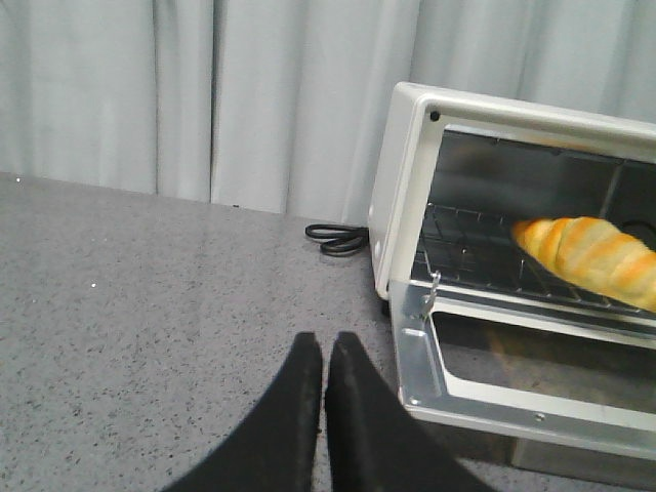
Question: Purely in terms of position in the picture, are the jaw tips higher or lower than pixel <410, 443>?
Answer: higher

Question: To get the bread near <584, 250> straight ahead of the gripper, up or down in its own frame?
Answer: down

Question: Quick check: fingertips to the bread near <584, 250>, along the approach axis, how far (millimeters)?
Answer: 263 millimeters

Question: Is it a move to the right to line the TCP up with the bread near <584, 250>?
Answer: yep

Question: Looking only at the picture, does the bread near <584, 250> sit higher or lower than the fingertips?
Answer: higher

